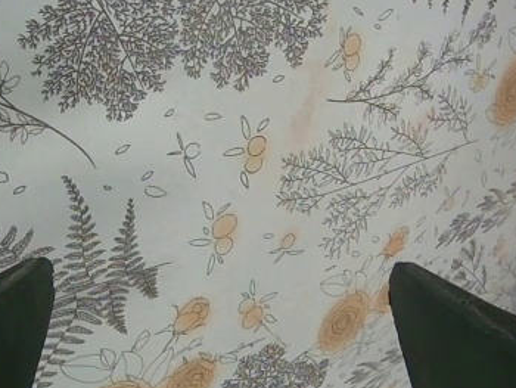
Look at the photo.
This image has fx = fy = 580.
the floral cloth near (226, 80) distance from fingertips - 9.2 cm.
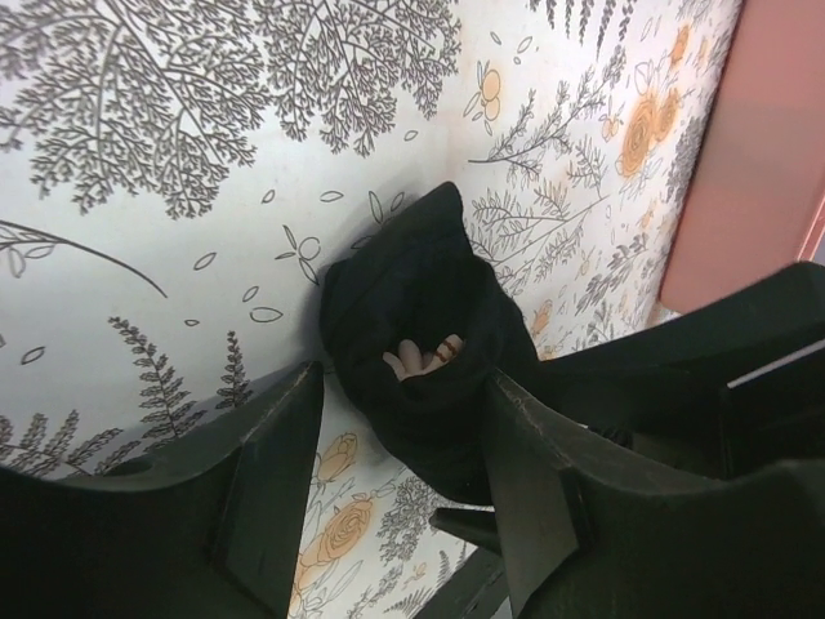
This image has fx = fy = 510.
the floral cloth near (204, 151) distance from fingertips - 7.9 cm.
